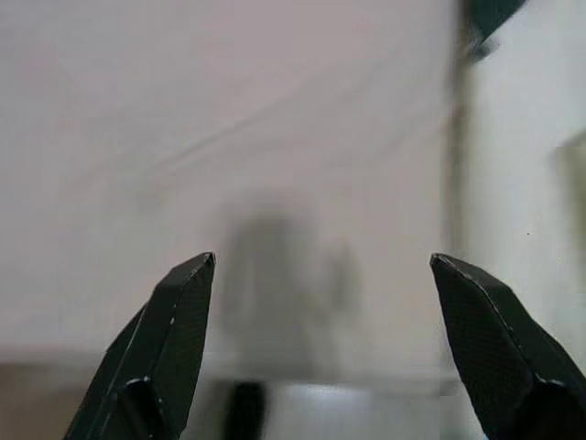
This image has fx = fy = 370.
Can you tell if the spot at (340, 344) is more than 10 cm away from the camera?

yes

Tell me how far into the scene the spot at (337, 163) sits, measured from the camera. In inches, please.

around 11.5 in

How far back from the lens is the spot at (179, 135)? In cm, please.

around 29.7 cm

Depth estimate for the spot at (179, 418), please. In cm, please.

around 7.7 cm

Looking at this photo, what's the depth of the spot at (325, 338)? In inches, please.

around 10.1 in

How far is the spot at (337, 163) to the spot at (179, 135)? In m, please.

around 0.130 m

